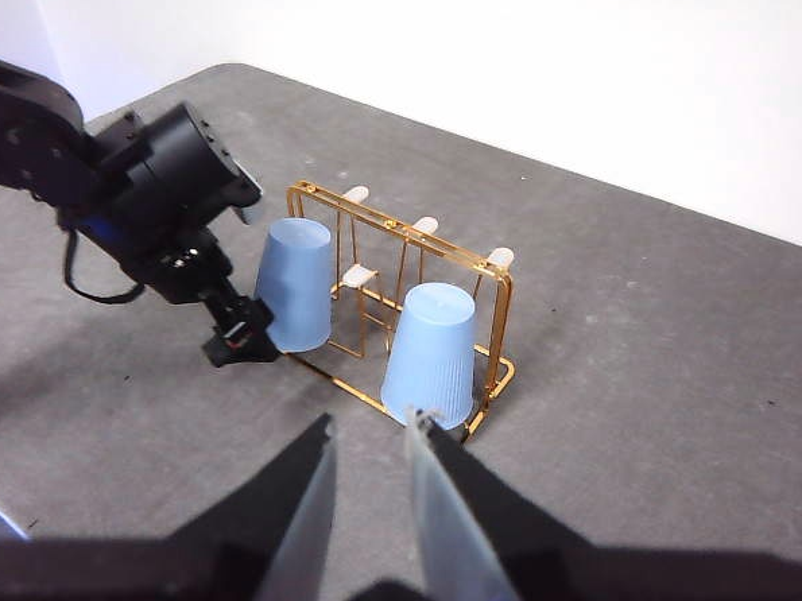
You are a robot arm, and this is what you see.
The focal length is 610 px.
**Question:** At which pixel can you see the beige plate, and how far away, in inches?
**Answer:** There isn't a beige plate in this view.

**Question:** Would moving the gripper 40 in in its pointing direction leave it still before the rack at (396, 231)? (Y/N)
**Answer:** N

